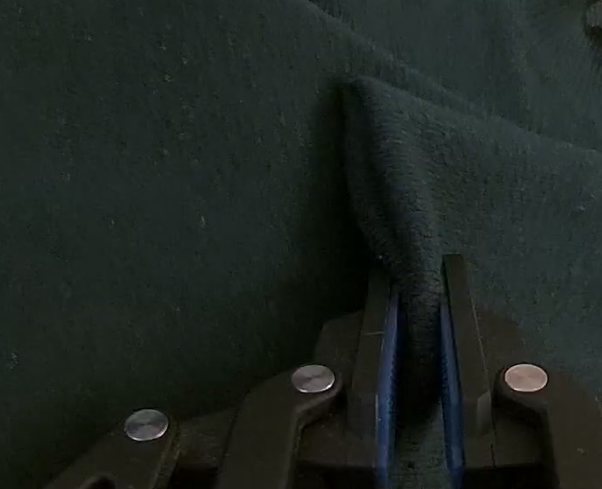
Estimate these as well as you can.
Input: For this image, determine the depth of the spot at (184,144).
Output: 11.9 centimetres
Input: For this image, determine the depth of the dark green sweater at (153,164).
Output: 11.6 centimetres
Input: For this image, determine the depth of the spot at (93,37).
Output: 11.1 centimetres
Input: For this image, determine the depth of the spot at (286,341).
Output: 12.2 centimetres
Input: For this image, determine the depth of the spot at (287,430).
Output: 7.5 centimetres
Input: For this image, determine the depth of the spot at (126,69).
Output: 11.4 centimetres
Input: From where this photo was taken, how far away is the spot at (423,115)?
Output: 13.9 centimetres
